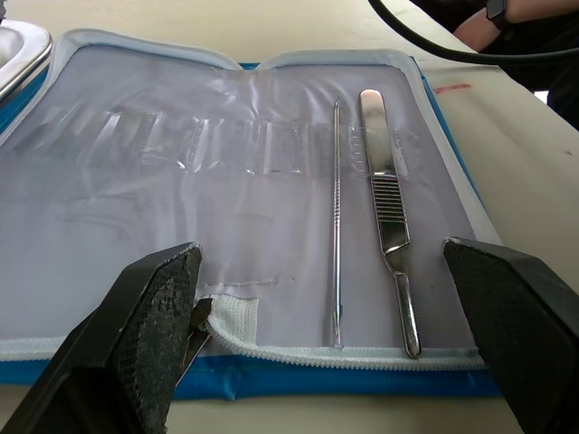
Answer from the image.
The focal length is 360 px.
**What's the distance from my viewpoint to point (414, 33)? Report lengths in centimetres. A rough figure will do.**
About 22 centimetres from the camera.

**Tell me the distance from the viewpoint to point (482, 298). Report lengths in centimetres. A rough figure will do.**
I'd say 8 centimetres.

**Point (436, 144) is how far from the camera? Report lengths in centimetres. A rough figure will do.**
It's about 15 centimetres away.

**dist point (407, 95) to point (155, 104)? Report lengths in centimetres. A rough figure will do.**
Around 12 centimetres.

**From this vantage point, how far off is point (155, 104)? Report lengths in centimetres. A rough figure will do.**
17 centimetres, roughly.

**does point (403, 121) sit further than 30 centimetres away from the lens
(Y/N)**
N

